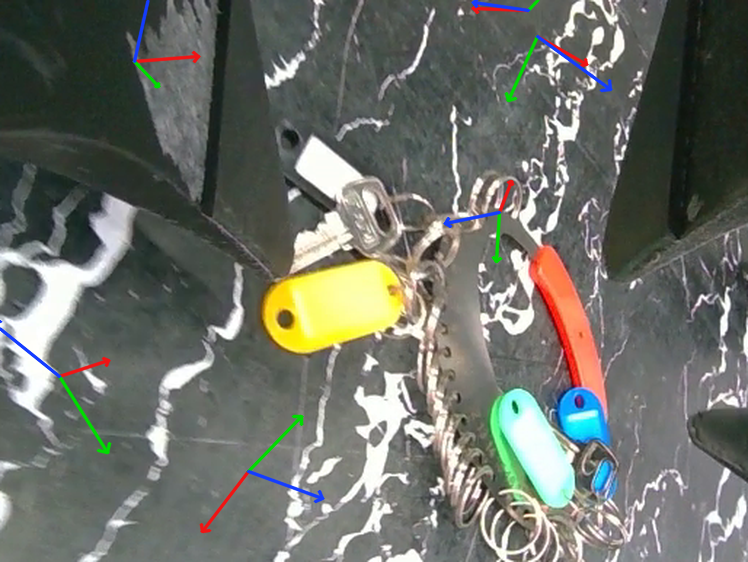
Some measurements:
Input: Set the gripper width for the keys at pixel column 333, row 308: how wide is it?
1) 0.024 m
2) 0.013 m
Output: 1)
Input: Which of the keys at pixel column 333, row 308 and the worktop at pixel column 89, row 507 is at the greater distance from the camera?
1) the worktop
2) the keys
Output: 2)
